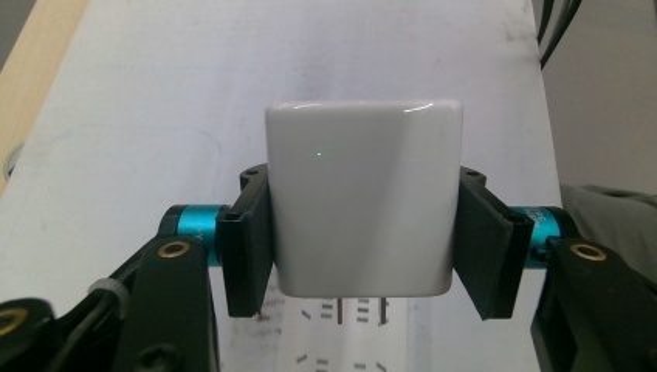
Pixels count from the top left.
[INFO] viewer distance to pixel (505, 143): 30.2cm.
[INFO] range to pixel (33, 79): 36.1cm.
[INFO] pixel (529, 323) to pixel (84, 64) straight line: 49.0cm.
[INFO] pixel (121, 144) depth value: 32.5cm.
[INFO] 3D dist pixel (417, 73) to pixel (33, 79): 40.8cm.
